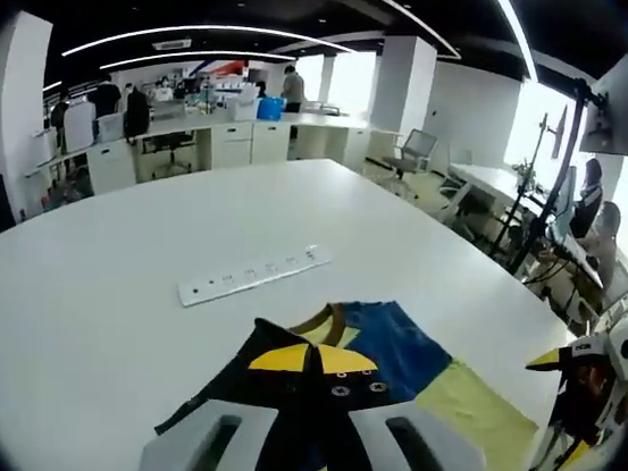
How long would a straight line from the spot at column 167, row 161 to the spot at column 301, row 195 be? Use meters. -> approx. 3.368 m
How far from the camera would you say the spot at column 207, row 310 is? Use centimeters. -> approx. 33.2 cm
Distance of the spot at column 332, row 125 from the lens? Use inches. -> approx. 101.6 in
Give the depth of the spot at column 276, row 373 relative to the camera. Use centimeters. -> approx. 7.9 cm
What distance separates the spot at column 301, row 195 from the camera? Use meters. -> approx. 0.718 m
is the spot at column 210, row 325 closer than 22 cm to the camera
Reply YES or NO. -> NO
